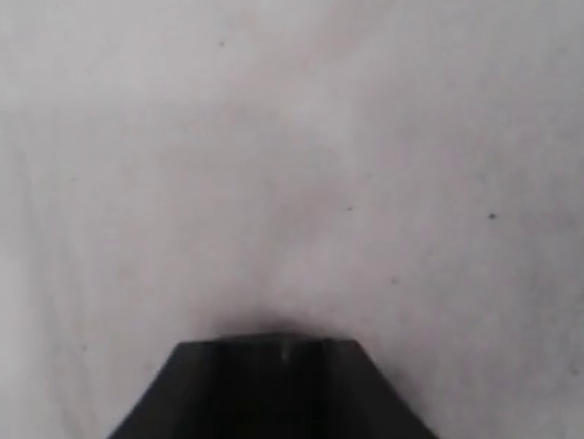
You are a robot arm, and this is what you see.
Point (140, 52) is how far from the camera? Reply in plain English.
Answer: 0.133 m.
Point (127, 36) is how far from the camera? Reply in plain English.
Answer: 0.134 m.
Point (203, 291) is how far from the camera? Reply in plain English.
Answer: 0.127 m.
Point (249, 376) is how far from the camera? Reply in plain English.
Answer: 0.109 m.
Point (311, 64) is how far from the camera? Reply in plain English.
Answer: 0.125 m.
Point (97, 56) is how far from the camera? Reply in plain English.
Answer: 0.135 m.
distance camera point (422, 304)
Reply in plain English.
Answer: That's 0.117 m.
